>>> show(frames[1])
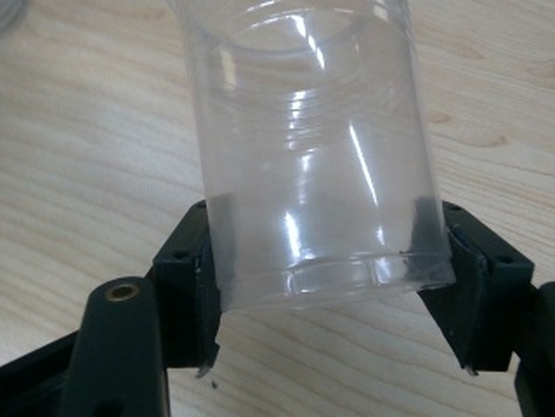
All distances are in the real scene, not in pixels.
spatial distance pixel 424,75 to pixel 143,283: 8.2 inches
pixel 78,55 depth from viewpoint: 8.0 inches
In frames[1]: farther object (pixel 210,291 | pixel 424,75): pixel 424,75
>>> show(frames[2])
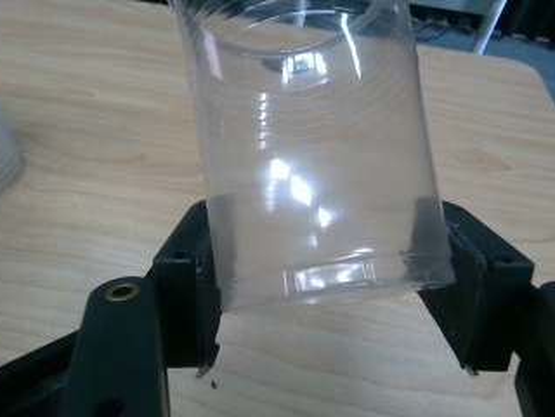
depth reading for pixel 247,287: 3.1 inches
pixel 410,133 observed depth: 3.2 inches
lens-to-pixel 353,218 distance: 3.0 inches
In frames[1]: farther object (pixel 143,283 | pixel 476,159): pixel 476,159
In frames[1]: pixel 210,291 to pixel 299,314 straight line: 3.4 inches
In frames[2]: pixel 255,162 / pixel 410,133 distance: 1.4 inches
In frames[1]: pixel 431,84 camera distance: 8.6 inches
